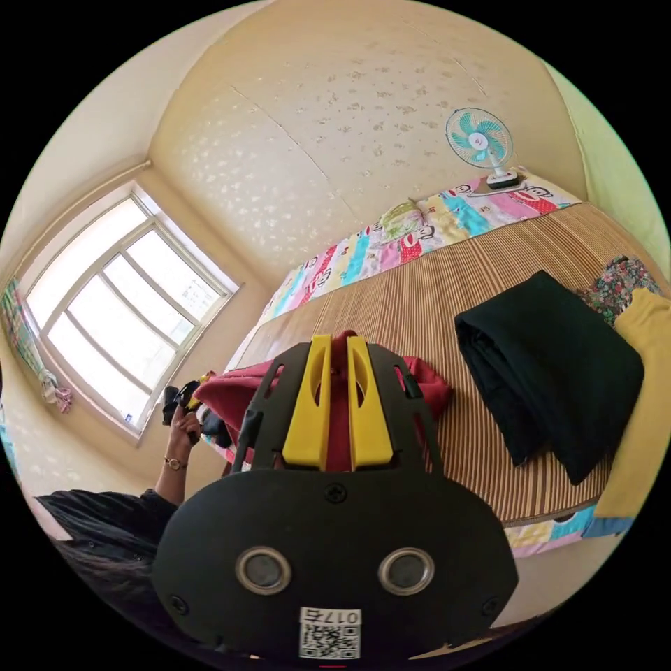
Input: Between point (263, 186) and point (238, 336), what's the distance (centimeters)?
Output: 174.3 cm.
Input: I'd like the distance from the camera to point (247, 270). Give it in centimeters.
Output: 244.2 cm.
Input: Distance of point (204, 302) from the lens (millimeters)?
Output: 2232 mm.
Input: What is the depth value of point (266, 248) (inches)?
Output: 85.3 in.
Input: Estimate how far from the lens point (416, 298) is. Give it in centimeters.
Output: 69.5 cm.
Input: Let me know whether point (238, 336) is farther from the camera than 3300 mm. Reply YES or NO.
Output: NO.
